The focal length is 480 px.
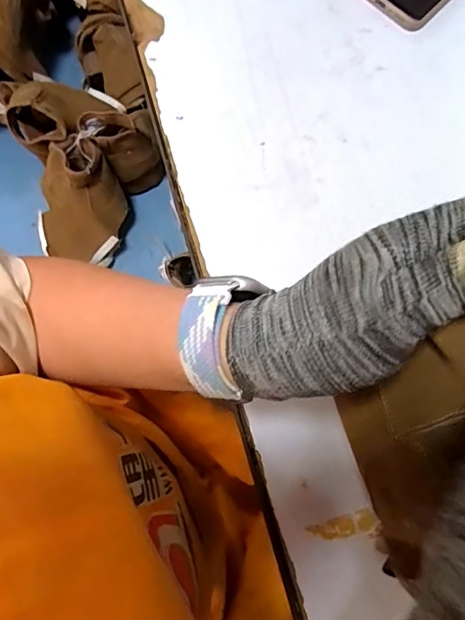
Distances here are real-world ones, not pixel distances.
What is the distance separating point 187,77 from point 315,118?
11.5cm

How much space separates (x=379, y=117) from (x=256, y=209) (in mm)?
135

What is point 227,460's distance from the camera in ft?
1.711

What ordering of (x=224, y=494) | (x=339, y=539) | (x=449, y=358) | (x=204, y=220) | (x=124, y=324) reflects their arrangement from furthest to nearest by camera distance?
(x=224, y=494) → (x=204, y=220) → (x=339, y=539) → (x=124, y=324) → (x=449, y=358)

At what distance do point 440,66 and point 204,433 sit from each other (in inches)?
16.32

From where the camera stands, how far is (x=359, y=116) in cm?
41.1

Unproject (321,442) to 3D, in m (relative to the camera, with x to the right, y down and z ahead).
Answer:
(0.066, 0.098, 0.347)

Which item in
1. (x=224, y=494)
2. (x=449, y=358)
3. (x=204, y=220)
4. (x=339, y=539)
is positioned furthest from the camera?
(x=224, y=494)

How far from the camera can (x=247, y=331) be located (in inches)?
8.72

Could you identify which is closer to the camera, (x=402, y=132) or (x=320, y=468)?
(x=320, y=468)

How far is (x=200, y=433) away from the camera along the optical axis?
504mm

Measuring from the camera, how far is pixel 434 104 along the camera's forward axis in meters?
0.416

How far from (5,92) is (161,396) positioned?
3.264ft

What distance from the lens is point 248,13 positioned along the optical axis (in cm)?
44.0

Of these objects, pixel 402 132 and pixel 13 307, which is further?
pixel 402 132

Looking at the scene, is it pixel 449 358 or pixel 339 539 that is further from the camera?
pixel 339 539

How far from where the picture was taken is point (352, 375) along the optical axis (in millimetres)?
194

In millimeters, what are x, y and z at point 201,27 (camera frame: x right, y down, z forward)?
(-27, -249, 431)

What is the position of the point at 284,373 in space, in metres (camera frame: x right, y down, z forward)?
(0.023, 0.029, 0.209)

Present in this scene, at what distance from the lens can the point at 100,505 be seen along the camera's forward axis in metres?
0.248

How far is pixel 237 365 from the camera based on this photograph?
0.221 meters

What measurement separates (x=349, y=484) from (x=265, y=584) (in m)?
0.209

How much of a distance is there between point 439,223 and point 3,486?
0.209m
